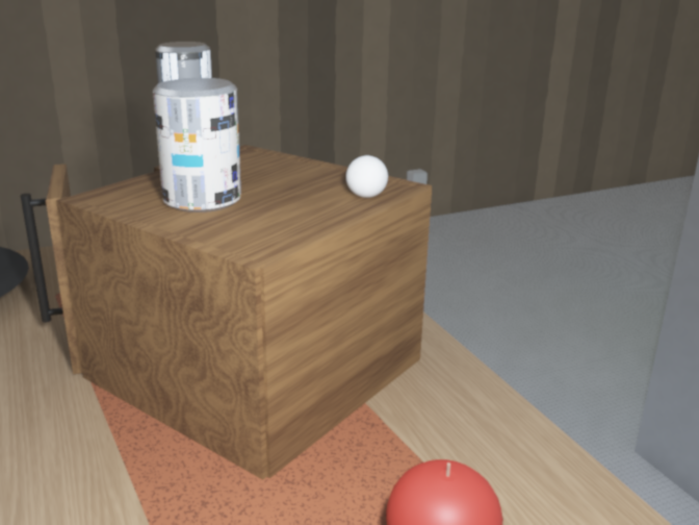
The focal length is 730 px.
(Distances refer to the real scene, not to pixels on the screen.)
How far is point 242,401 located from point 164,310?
107 mm

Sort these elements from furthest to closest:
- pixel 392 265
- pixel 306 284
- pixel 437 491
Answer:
pixel 392 265 > pixel 306 284 > pixel 437 491

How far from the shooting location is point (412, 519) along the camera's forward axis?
0.51 m

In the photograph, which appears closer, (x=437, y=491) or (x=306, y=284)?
(x=437, y=491)

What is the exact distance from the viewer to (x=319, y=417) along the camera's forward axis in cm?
67.3

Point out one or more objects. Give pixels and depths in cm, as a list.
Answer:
- can [198,144]: 63.2 cm
- ball [366,176]: 68.2 cm

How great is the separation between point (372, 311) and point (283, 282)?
0.499 ft

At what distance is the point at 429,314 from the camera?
283.5 cm

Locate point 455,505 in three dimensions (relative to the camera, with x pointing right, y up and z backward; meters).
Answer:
(0.072, -0.167, -0.506)

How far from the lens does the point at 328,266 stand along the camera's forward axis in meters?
0.62

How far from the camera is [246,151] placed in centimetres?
85.4

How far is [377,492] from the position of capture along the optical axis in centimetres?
62.0

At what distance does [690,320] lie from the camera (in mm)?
1850

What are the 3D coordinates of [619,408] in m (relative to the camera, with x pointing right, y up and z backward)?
(0.829, -0.450, -2.291)

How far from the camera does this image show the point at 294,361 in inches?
24.29

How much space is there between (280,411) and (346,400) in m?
0.10

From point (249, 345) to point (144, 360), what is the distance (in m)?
0.15

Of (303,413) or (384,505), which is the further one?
(303,413)
